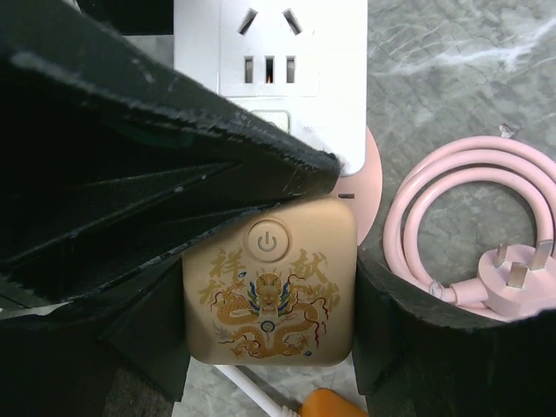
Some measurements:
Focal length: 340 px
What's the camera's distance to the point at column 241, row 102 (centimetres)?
The depth is 10.4 centimetres.

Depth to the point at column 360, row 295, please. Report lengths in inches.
The point at column 360, row 295 sits about 4.3 inches away.

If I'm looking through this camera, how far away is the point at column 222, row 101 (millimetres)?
Somewhere near 67 millimetres.

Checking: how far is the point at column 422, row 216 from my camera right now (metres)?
About 0.184 metres.

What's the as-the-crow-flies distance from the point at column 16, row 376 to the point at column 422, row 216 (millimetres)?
Estimated: 177 millimetres.

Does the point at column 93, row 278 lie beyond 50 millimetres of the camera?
yes

